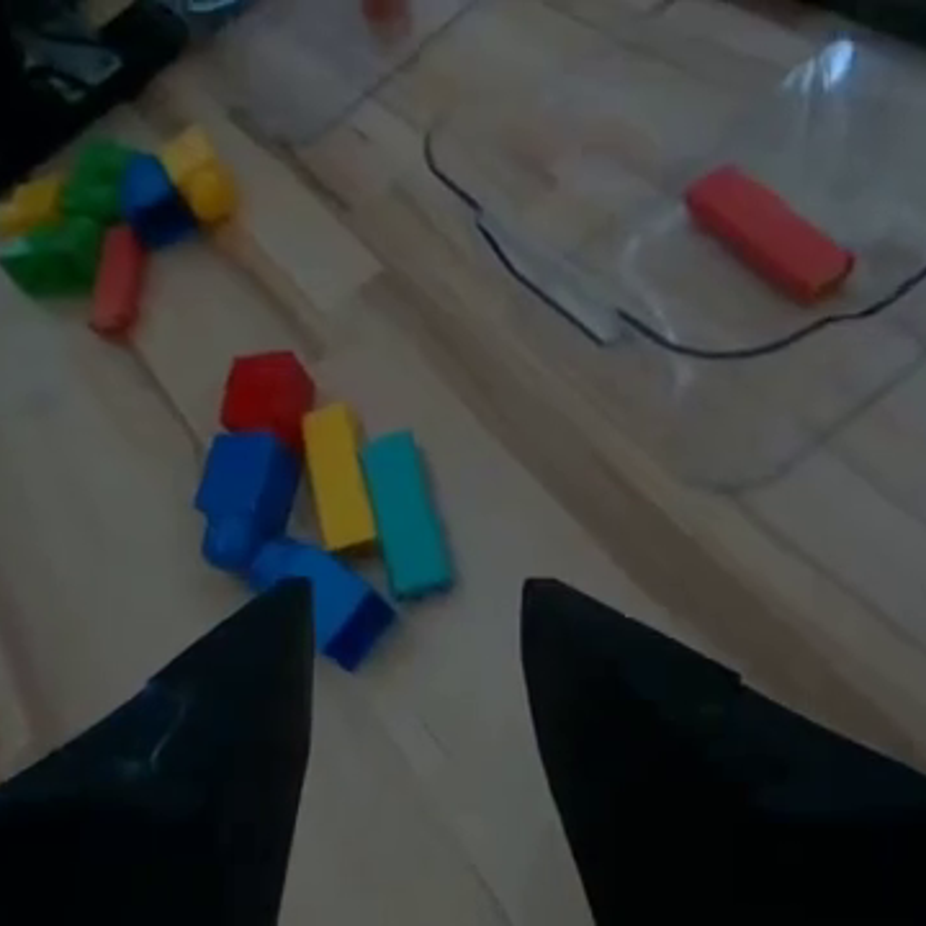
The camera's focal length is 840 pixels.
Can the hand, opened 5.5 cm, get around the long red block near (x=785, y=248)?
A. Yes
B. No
A.
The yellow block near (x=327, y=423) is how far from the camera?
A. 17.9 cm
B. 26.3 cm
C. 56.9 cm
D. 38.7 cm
D.
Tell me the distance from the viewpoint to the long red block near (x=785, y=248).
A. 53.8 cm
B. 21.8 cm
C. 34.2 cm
C.
